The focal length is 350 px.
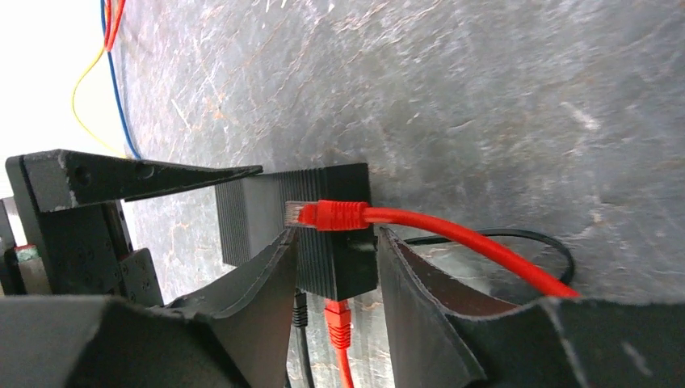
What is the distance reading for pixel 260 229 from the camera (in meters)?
0.22

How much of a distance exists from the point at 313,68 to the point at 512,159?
12.6cm

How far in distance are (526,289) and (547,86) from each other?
0.234 feet

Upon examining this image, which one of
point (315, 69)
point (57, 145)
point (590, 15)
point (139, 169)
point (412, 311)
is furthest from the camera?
point (57, 145)

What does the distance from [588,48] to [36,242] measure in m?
0.19

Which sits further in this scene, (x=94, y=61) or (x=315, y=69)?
(x=94, y=61)

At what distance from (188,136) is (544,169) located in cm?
35.8

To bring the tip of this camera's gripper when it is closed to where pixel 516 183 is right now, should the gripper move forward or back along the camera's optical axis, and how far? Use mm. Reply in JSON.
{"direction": "back", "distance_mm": 25}

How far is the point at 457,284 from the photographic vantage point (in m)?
0.09

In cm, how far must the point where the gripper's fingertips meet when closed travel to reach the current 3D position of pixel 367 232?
2.3

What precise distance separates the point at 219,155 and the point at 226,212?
8.9cm

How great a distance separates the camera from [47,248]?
122mm

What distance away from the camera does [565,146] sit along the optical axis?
0.11 meters

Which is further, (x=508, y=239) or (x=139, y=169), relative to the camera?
(x=139, y=169)

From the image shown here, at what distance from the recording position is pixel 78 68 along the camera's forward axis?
0.67 m

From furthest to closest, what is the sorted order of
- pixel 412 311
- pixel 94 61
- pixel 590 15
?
pixel 94 61
pixel 590 15
pixel 412 311

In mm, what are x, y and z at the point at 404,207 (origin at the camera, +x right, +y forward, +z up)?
(30, 165, -6)

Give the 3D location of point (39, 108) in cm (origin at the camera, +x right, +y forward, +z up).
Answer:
(-55.1, 63.2, 15.9)

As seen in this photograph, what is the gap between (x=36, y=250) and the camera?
0.399 ft

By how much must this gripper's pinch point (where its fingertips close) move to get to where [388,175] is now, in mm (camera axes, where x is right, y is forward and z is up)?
(24, 21, 27)

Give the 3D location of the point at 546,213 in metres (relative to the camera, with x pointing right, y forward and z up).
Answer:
(0.070, 0.118, -0.006)

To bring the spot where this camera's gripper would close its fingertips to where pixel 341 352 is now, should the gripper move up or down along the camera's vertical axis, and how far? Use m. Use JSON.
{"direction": "down", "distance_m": 0.070}

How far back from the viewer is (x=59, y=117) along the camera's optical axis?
2.130ft

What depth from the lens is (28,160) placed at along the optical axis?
4.74 inches

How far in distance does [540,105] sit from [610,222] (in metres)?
0.04

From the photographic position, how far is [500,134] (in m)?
0.13

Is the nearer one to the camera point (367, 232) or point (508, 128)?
point (508, 128)
